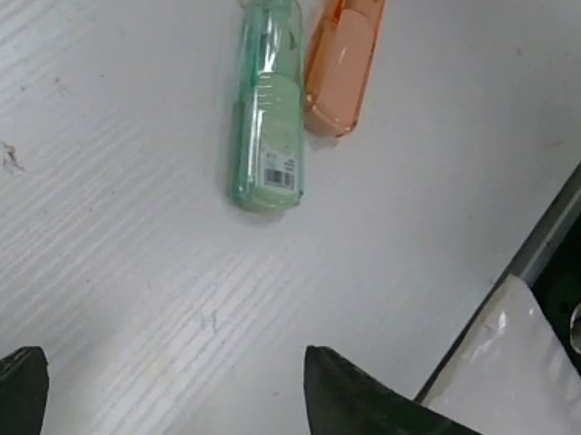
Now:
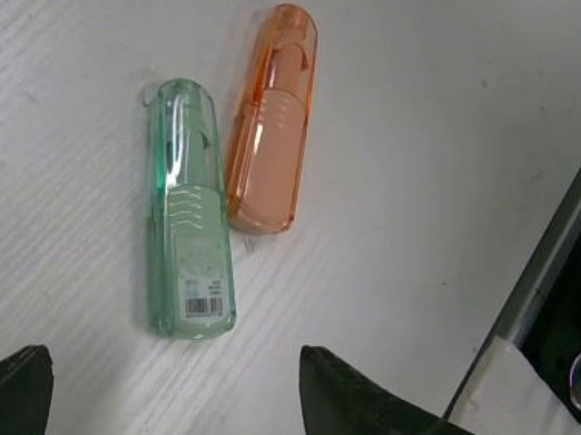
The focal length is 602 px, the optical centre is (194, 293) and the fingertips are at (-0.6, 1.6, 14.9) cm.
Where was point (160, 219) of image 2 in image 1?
[249, 100]
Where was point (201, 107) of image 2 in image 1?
[291, 13]
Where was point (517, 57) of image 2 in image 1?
[549, 36]
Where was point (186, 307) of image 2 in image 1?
[265, 175]
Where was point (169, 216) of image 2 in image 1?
[258, 97]
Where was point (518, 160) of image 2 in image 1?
[542, 124]
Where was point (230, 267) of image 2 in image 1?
[302, 152]
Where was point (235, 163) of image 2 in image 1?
[313, 67]
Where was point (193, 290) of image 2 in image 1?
[272, 162]
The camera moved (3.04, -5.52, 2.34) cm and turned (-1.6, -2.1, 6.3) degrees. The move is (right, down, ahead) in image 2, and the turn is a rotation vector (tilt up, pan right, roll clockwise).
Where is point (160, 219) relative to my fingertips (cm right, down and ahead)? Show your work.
Same point in image 1: (249, 100)
Lens distortion: small
Without the rotation = (249, 100) rotated by (1.6, 2.1, -6.3) degrees = (249, 74)
Shift in y = 74 - 219 = -145 px
Pixels from centre = 74 - 293 = -219 px
Depth = (focal length · move down - pixels from centre · move ahead) / shift = (602 · (-5.52) - (-219) · 2.34) / (-145) = (-3323.04 - (-512.46)) / (-145) = -2810.58 / (-145) = 19.4 cm
Right of the camera = (x - centre x) · depth / focal length = (160 - 194) · 19.4 / 602 = -1.1 cm
Down from the camera = (y - centre y) · depth / focal length = (219 - 293) · 19.4 / 602 = -2.4 cm
Offset = (right, down, depth) - fingertips = (-1.1, -2.4, 19.4) - (-0.6, 1.6, 14.9) = (-0.5, -4.0, 4.5) cm
Is that point where the fingertips would close? no
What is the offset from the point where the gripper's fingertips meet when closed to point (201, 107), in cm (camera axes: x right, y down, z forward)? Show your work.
Same point in image 1: (291, 13)
Lens distortion: small
Without the rotation = (291, 13) rotated by (1.6, 2.1, -6.3) degrees = (282, -20)
Shift in y = -20 - 107 = -127 px
Pixels from centre = -20 - 293 = -313 px
Depth = (focal length · move down - pixels from centre · move ahead) / shift = (602 · (-5.52) - (-313) · 2.34) / (-127) = (-3323.04 - (-732.42)) / (-127) = -2590.62 / (-127) = 20.4 cm
Right of the camera = (x - centre x) · depth / focal length = (201 - 194) · 20.4 / 602 = 0.2 cm
Down from the camera = (y - centre y) · depth / focal length = (107 - 293) · 20.4 / 602 = -6.3 cm
Offset = (right, down, depth) - fingertips = (0.2, -6.3, 20.4) - (-0.6, 1.6, 14.9) = (0.8, -7.9, 5.5) cm
Is that point where the fingertips would close? no
